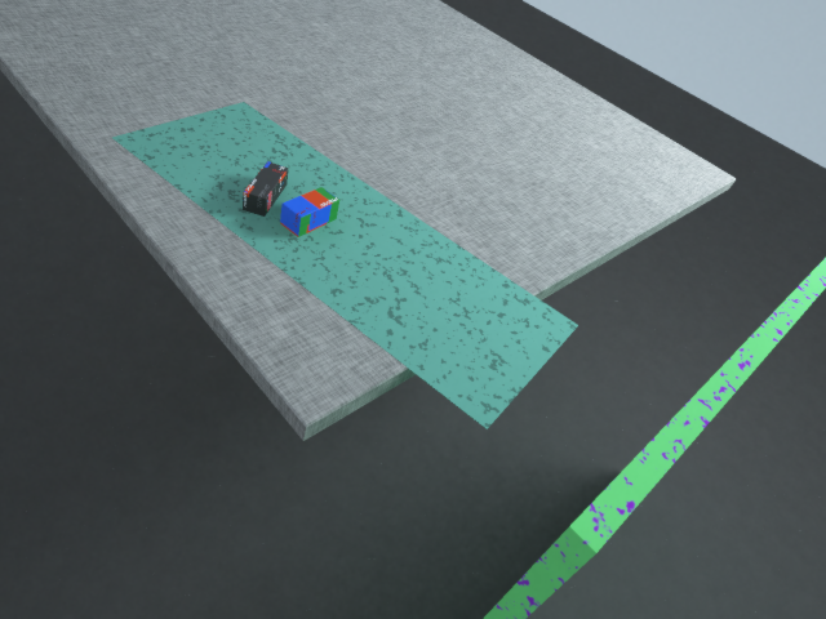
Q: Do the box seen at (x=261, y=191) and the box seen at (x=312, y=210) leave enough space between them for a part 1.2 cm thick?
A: yes
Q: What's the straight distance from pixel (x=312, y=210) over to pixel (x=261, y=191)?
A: 7.7 cm
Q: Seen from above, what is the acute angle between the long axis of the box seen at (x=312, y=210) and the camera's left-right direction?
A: 51 deg
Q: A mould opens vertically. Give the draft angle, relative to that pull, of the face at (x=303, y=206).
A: 89 deg
